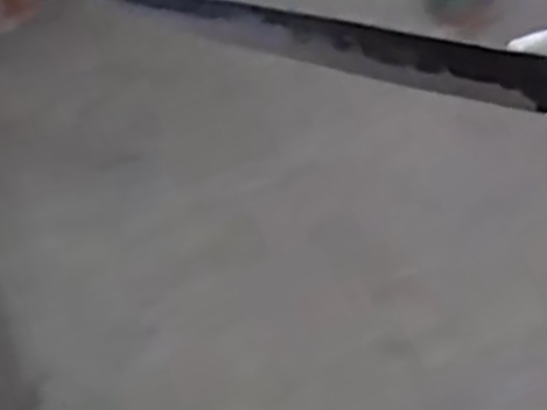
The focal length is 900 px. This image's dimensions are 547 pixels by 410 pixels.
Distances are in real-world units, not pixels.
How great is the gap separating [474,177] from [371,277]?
26.0 centimetres

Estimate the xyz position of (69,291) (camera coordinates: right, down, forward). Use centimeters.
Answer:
(-36.5, 15.5, 165.3)

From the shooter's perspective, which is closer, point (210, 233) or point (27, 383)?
point (27, 383)

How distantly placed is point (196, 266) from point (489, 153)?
0.584 meters

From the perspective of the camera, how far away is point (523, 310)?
4.976 feet

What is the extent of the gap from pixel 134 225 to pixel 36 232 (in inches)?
7.16

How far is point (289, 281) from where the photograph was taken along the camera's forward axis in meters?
1.518

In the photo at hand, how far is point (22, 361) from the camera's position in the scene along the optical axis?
5.048ft

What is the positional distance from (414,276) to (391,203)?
134mm

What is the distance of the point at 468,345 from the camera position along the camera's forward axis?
149.1 cm

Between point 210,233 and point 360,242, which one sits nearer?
point 360,242

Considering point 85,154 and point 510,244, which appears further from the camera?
point 85,154

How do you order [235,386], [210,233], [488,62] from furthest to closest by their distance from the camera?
[210,233], [235,386], [488,62]

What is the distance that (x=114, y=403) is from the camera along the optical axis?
150.6cm

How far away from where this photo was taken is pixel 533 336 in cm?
149.4

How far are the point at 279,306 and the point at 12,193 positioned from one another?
54.2cm

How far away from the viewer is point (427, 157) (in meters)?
1.577

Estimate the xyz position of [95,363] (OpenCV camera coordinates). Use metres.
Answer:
(-0.304, 0.272, 1.578)

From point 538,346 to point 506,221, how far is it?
0.748 ft

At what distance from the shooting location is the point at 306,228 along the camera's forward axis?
153.9 centimetres

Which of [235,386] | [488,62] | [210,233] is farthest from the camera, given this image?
[210,233]

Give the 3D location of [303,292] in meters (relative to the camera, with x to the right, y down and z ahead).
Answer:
(0.051, 0.148, 1.513)

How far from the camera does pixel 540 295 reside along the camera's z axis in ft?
5.035
